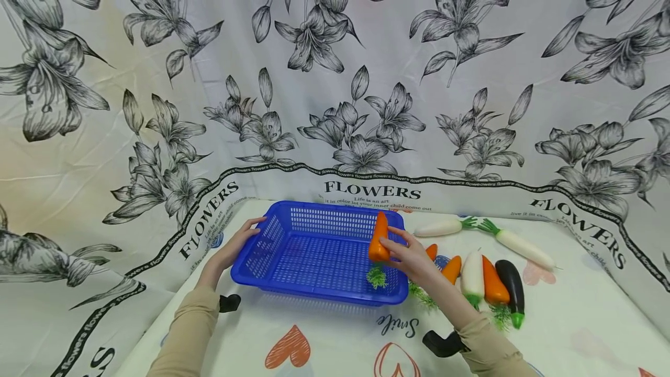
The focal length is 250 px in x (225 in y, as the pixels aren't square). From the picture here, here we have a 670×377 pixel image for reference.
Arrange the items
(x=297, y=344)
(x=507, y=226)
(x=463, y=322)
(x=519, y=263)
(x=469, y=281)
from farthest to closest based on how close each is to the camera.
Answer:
1. (x=507, y=226)
2. (x=519, y=263)
3. (x=469, y=281)
4. (x=297, y=344)
5. (x=463, y=322)

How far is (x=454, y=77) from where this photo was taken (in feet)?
1.730

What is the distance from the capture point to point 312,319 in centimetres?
50.2

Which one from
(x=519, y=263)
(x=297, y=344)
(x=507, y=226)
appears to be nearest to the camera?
(x=297, y=344)

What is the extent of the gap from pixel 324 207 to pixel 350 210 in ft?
0.226

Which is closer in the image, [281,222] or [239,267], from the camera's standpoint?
[239,267]

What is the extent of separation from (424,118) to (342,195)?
35.7cm

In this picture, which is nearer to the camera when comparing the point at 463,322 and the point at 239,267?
the point at 463,322

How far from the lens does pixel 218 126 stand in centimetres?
65.4

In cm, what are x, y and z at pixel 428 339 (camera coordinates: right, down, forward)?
(13.4, 25.9, 37.9)

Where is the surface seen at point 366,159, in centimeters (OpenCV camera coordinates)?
(6.9, -9.0, 68.8)

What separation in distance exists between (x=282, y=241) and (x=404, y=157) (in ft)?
1.377

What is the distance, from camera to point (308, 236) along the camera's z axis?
687 millimetres

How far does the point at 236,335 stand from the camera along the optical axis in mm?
481

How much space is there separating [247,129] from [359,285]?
53.2 centimetres

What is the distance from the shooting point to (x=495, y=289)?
0.529m

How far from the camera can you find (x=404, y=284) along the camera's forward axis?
45.6 centimetres

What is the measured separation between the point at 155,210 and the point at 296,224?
32.1 centimetres

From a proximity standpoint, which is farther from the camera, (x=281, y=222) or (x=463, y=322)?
(x=281, y=222)

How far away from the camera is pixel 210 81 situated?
1.932 ft

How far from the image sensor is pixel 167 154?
546mm

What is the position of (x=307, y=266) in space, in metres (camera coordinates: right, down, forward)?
(-0.083, 0.213, 0.605)

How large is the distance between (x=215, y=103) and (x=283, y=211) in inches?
13.80
